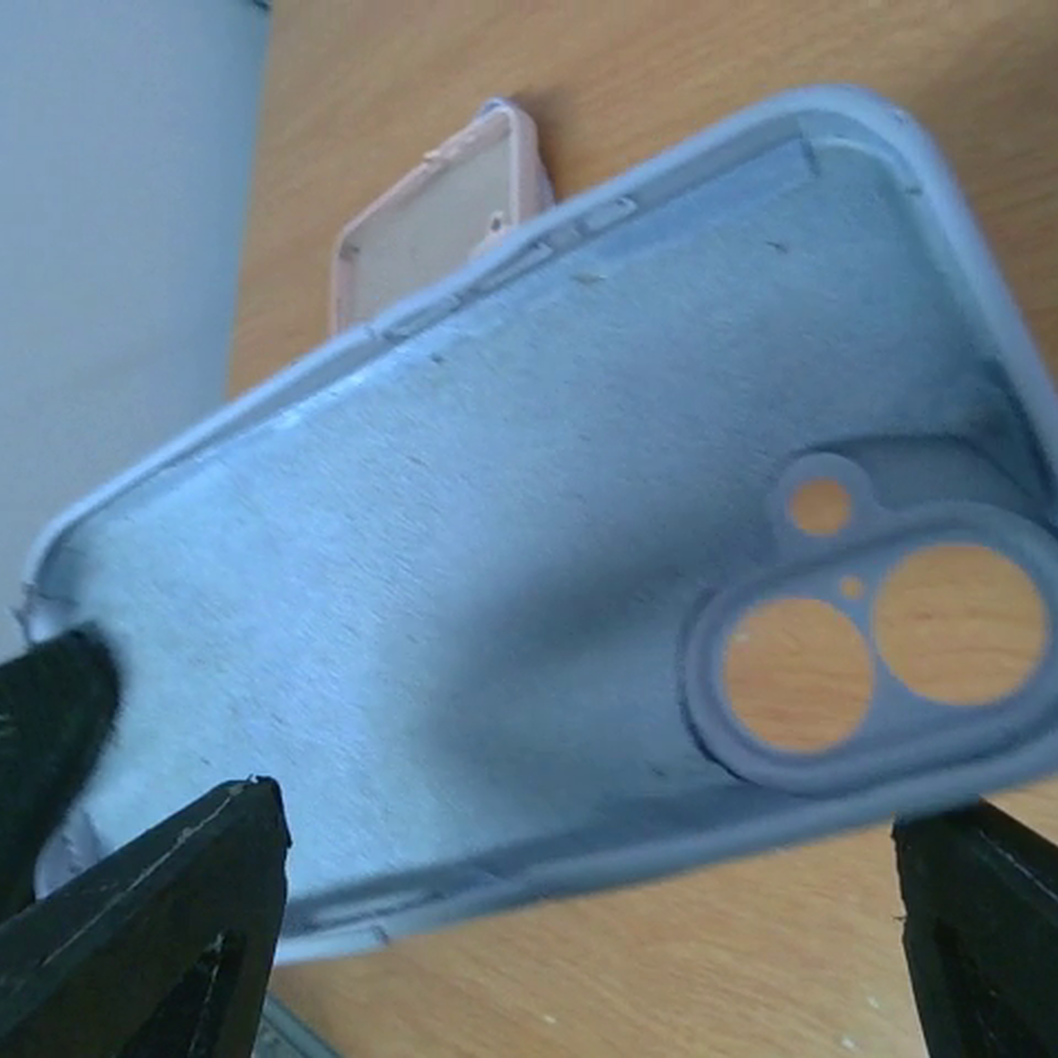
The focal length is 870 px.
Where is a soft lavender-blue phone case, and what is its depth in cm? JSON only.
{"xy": [547, 530], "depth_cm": 10.4}
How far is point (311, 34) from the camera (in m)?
0.574
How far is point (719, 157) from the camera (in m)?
0.096
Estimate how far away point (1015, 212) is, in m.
0.212
